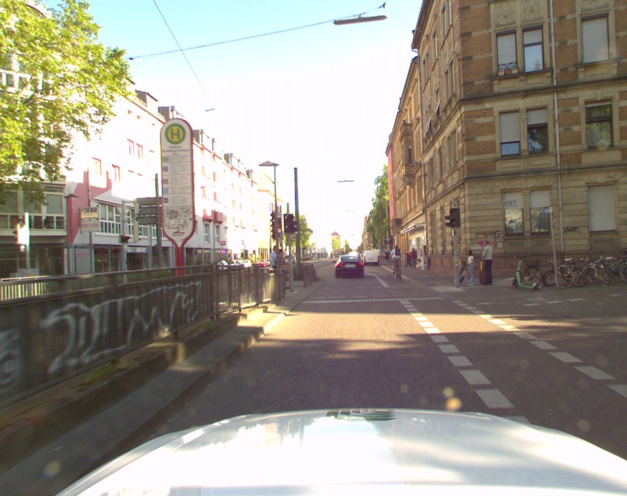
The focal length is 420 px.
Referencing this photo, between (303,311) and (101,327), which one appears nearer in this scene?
(101,327)

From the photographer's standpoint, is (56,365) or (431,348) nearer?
(56,365)

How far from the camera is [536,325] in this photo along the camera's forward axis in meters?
7.37

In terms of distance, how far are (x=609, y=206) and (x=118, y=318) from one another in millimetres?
19886

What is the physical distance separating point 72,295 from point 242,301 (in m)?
5.23

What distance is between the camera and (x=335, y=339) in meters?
7.17

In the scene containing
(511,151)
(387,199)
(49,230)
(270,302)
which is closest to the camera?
(270,302)

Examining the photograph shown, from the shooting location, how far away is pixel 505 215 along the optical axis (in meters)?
18.9

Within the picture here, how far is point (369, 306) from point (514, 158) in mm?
12040

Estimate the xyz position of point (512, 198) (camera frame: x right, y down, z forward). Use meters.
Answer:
(9.40, -2.29, 18.74)

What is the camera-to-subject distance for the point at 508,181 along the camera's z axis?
729 inches

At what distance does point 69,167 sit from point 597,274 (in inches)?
1053

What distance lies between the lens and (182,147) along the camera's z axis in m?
7.00

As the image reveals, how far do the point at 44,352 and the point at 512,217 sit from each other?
1959cm

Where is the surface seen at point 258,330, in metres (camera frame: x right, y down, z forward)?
(-0.94, 1.48, 7.69)

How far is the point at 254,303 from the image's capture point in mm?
11422

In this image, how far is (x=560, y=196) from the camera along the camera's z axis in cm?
1762

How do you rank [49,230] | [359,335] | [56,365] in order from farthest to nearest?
[49,230]
[359,335]
[56,365]

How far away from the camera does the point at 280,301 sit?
12.5 meters

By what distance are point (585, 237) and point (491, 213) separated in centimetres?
409

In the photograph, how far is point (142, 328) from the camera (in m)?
4.99

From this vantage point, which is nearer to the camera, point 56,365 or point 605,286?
point 56,365

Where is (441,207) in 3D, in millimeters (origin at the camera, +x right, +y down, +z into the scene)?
(8236, -2513, 25738)
